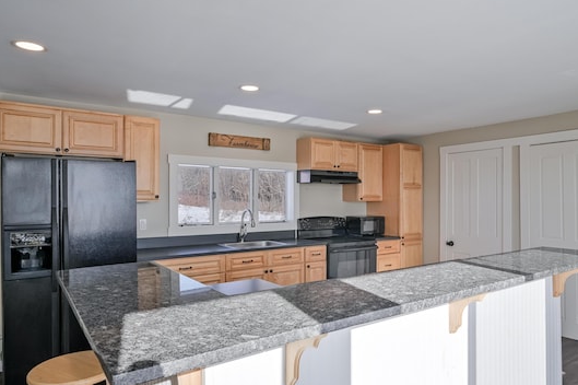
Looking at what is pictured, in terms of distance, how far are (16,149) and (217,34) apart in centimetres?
205

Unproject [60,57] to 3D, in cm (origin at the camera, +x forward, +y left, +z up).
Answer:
(263, 142, 84)

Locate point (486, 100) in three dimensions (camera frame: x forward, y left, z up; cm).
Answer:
(353, -178, 83)

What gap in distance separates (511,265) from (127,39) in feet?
7.88

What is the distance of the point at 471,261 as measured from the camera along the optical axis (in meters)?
2.06

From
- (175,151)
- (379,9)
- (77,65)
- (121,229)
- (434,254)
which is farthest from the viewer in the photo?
(434,254)

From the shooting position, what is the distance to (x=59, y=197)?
306 centimetres

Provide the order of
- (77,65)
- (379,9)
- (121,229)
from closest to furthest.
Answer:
(379,9) < (77,65) < (121,229)

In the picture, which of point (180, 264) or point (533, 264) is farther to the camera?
point (180, 264)

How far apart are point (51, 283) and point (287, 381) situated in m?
2.48

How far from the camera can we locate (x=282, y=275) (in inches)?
167

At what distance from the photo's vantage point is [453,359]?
5.93 feet

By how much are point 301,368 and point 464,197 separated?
4269 mm

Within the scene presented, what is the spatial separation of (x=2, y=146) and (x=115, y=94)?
2.96 ft

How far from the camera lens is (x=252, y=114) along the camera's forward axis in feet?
13.9

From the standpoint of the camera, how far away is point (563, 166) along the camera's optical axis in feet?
13.1

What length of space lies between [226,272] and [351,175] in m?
2.15

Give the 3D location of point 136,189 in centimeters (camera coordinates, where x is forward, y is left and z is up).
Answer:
(346, 128, 2)

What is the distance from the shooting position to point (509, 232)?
4436 millimetres

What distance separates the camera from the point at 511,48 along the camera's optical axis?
2354 mm

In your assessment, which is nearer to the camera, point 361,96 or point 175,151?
point 361,96

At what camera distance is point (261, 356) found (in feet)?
4.02

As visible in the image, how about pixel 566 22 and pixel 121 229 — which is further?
pixel 121 229
